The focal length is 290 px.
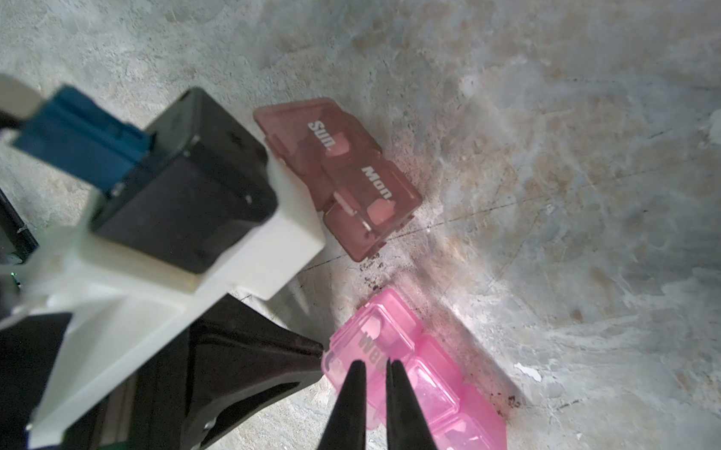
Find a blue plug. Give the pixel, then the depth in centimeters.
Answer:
(78, 149), 5.7 centimeters

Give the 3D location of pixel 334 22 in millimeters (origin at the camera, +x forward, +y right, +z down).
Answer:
(136, -13, -91)

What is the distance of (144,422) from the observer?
0.286 ft

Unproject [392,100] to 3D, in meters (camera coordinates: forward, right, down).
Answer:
(0.132, 0.015, -0.054)

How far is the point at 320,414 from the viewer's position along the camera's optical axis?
18.8 centimetres

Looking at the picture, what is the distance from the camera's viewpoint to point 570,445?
5.19 inches

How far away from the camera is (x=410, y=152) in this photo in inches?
5.27

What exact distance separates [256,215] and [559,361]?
0.138 metres

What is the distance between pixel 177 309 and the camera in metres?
0.075

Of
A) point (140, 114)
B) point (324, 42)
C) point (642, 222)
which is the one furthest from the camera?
point (140, 114)

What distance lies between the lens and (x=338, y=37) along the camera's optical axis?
0.447 feet

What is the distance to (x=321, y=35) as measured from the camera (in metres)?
0.140

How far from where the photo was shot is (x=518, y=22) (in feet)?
0.353

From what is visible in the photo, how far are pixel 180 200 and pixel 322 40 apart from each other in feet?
0.373

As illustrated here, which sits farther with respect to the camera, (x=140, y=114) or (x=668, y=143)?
(x=140, y=114)

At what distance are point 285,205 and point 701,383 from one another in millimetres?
164

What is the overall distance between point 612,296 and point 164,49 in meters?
0.271

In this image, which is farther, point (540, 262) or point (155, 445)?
point (540, 262)
